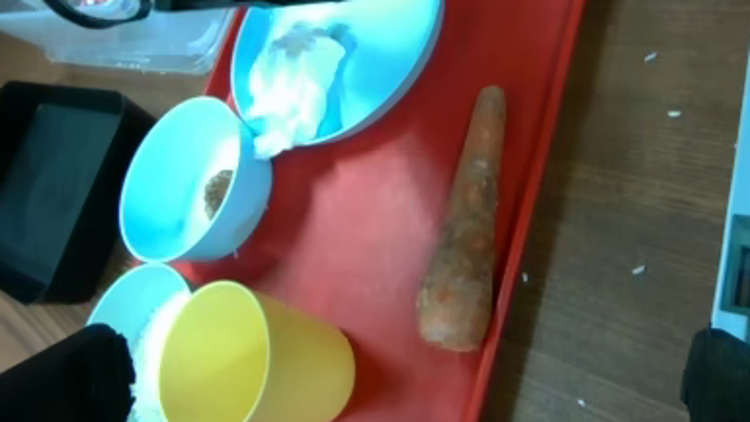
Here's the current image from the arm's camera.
Compared with the fingertips, the carrot at 456,292 sits off to the side by 24mm right.
For alignment with the red tray at 338,247, the direction of travel is left.
The remaining forward travel before the fingers are even with the carrot at 456,292 is 170mm.
